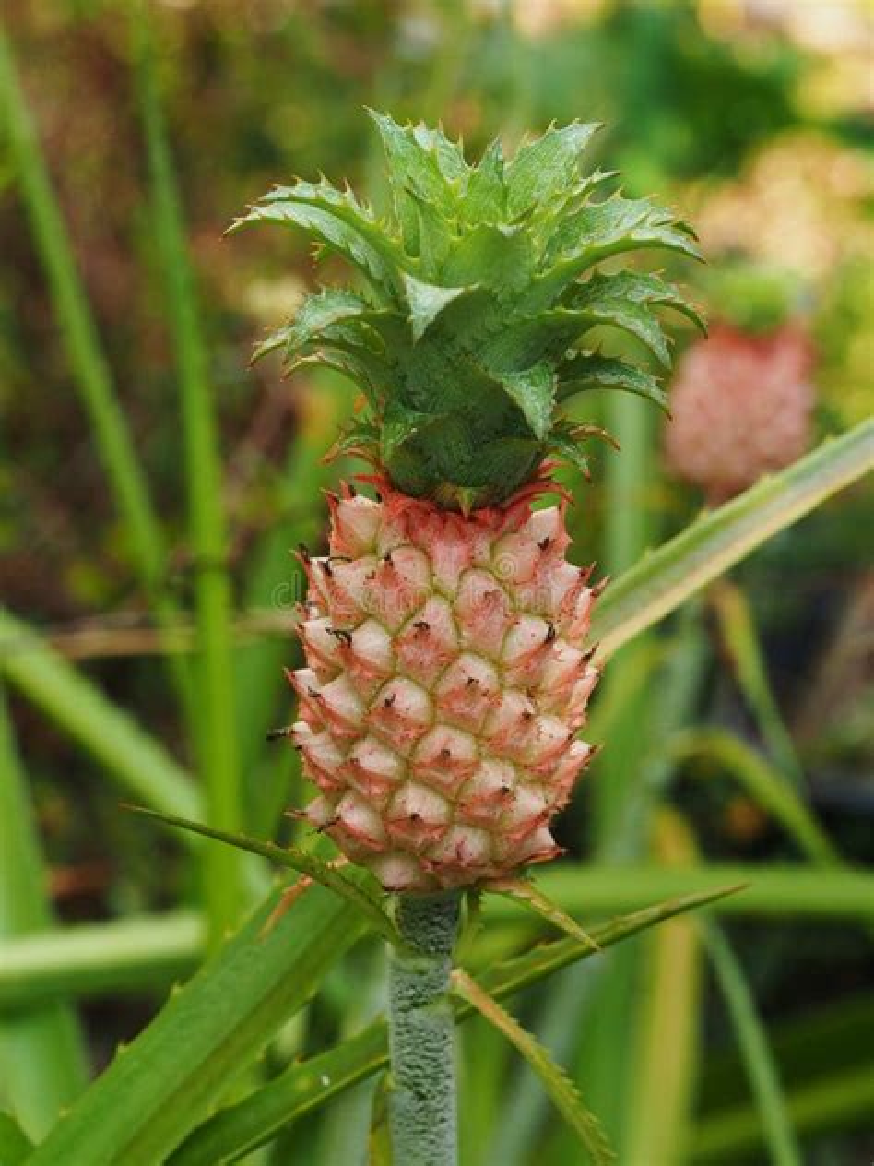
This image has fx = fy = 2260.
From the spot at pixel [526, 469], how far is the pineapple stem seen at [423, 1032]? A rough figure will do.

Going straight from the spot at pixel [526, 469] to the pineapple stem seen at [423, 1032] covers 0.10 m.

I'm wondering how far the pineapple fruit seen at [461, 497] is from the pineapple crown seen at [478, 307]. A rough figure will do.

The pineapple crown seen at [478, 307] and the pineapple fruit seen at [461, 497] are 0.03 m apart.

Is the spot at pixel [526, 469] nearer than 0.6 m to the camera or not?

yep

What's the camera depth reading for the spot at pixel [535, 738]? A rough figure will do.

Measured from the camera, the spot at pixel [535, 738] is 0.36 m away.

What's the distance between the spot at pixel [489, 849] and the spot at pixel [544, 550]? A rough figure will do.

In the real scene, the spot at pixel [489, 849] and the spot at pixel [544, 550] are separated by 0.05 m, point to point.

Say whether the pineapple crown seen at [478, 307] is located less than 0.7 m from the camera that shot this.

yep

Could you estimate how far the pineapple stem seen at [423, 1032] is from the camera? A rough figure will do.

The pineapple stem seen at [423, 1032] has a depth from the camera of 0.38 m.

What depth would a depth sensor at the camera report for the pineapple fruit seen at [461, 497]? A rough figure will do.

The camera is separated from the pineapple fruit seen at [461, 497] by 0.36 m.

